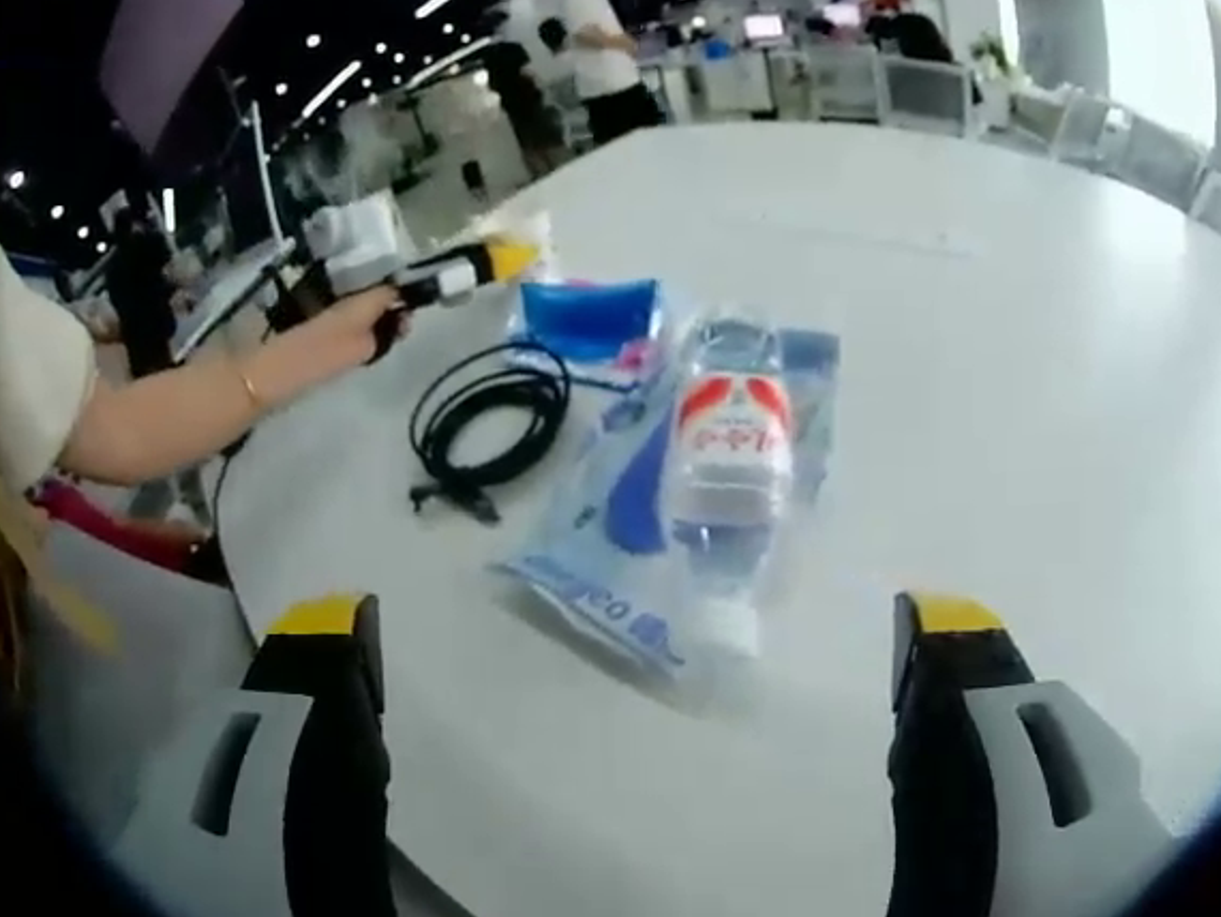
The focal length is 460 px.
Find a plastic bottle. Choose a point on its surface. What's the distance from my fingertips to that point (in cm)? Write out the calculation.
Where the fingertips would meet: at (670, 588), depth ≈ 12.8 cm
Plastic bottle: at (731, 459), depth ≈ 16.3 cm
Forward = object depth - fingertip depth = 16.3 - 12.8 = 3.5 cm
Right of the fingertips ≈ 2.5 cm
Down from the fingertips ≈ -3.4 cm
Straight-line distance = √(forward² + right² + down²) = √(3.5² + 2.5² + (-3.4)²) = 5.5 cm
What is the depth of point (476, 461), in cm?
28.2
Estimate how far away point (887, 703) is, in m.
0.129
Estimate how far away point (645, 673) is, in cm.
16.7
